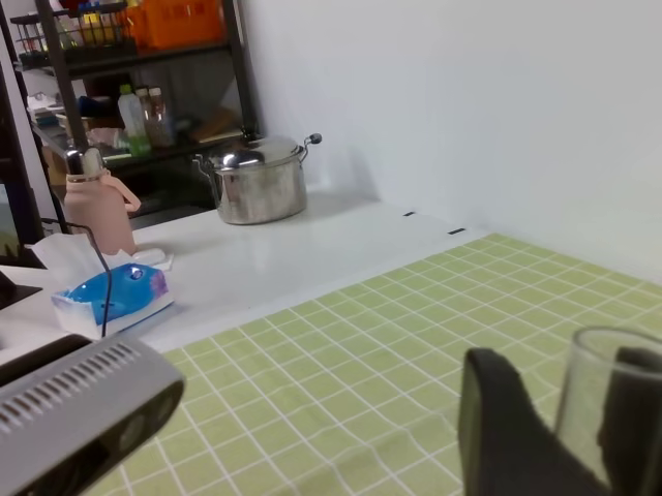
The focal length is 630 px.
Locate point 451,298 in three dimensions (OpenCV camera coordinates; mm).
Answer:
(176, 44, 846)

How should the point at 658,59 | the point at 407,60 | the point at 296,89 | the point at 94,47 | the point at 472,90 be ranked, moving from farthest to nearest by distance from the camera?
1. the point at 94,47
2. the point at 296,89
3. the point at 407,60
4. the point at 472,90
5. the point at 658,59

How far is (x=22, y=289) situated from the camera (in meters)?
1.107

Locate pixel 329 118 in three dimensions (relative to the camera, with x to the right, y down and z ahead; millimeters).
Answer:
(22, -352, 1501)

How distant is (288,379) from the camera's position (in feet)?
2.307

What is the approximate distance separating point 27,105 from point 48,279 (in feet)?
6.965

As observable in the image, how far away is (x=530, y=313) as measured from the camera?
77.7 cm

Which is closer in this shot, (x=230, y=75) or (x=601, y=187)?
(x=601, y=187)

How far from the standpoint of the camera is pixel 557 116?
2.894ft

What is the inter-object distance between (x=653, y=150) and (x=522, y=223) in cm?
26.1

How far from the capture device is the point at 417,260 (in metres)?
1.000

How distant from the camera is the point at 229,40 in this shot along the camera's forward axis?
1842 mm

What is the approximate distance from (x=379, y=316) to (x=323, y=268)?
0.833 ft

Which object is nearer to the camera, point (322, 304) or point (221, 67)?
point (322, 304)

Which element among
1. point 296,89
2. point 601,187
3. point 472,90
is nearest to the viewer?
point 601,187

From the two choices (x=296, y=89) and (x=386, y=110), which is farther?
(x=296, y=89)

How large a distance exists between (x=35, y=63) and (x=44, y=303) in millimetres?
1149

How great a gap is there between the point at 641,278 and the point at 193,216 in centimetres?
96.2

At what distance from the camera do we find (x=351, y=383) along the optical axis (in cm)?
68.0

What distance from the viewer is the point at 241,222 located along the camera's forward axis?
1369 millimetres

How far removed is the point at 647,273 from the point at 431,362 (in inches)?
13.26

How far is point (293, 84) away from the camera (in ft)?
5.350

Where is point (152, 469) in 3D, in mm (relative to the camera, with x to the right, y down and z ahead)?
(-155, 189, 586)
